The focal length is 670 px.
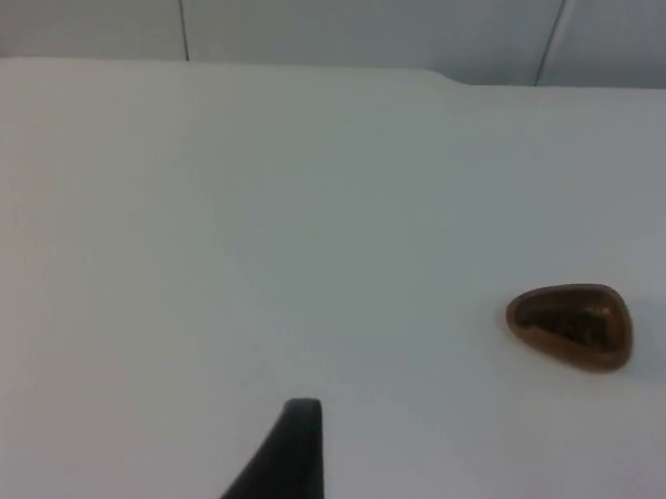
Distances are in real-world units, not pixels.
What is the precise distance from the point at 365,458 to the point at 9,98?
0.498 m

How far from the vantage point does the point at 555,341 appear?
1.616 feet

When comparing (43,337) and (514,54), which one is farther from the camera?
(514,54)

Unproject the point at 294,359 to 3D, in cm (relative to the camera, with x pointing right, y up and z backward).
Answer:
(-2.8, -8.1, -49.6)

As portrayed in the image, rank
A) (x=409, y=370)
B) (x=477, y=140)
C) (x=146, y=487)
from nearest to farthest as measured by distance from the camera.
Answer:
(x=146, y=487), (x=409, y=370), (x=477, y=140)

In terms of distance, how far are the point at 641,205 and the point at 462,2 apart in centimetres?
27.0

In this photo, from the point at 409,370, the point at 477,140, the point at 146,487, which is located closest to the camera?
the point at 146,487

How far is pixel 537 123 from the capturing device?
2.326ft

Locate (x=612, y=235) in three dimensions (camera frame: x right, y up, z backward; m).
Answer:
(0.251, 0.013, -0.606)

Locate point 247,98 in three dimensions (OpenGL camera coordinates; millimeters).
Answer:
(-88, 157, -702)

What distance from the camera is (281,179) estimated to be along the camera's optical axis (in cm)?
62.5

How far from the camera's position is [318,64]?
29.34 inches

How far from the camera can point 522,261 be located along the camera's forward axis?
577mm

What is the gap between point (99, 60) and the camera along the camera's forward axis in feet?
2.376

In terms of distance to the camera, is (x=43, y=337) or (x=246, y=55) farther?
(x=246, y=55)

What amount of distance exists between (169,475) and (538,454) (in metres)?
0.246

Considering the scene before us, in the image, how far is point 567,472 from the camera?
0.454m

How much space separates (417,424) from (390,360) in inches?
2.13

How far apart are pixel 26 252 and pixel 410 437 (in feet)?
1.094

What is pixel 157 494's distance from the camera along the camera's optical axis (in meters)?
0.424

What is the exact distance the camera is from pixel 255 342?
504mm

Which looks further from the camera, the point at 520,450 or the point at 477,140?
the point at 477,140

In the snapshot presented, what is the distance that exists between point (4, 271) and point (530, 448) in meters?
0.414
